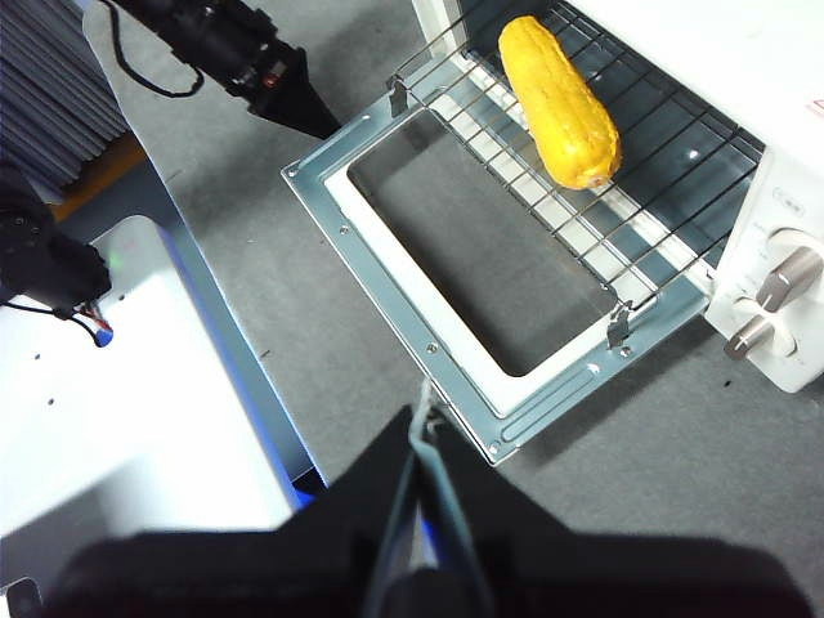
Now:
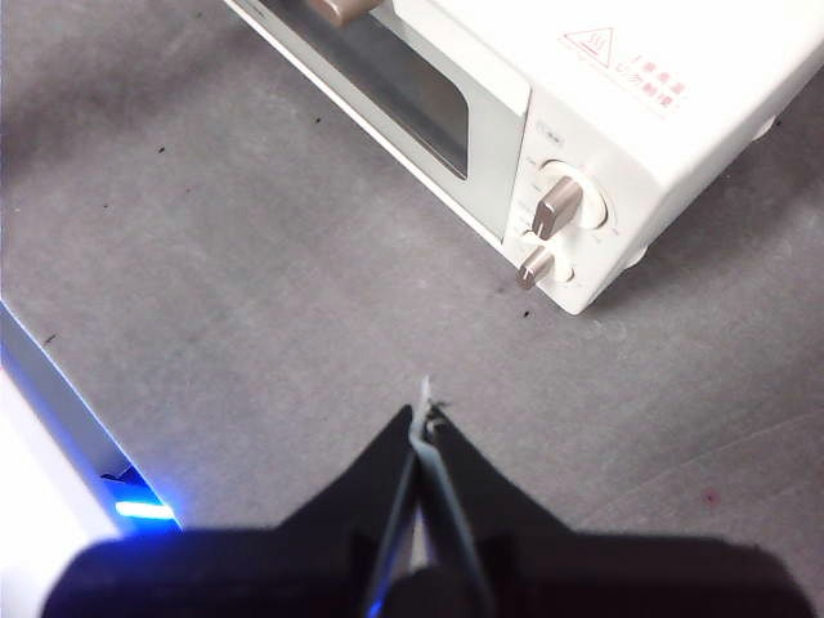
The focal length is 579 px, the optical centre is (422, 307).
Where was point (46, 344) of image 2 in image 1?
[262, 357]
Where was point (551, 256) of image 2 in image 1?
[771, 328]
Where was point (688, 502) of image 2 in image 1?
out of view
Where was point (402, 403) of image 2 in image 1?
[579, 460]
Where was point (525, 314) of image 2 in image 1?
[726, 383]
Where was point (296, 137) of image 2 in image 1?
[494, 186]
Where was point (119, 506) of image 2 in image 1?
hidden
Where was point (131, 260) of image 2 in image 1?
[338, 291]
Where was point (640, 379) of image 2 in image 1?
out of view
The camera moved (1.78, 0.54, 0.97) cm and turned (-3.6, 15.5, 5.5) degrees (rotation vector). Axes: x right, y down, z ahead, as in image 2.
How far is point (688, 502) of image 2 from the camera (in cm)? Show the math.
Match in image 1: out of view, so can't triangulate
Depth by eye: about 35.3 cm
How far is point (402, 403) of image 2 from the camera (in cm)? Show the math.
Match in image 1: (579, 460)
Lens distortion: small
With the camera's turn undone = (579, 460) rotated by (3.6, -15.5, -5.5) degrees = (429, 409)
Disparity in x = 429 - 402 = 27 px
Pixels from centre = 429 - 422 = 7 px
Depth = (focal length * move right - pixels from centre * move ahead) / disparity = (579 * 1.78 - 7 * 0.97) / 27 = (1030.62 - 6.79) / 27 = 1023.83 / 27 = 37.9 cm
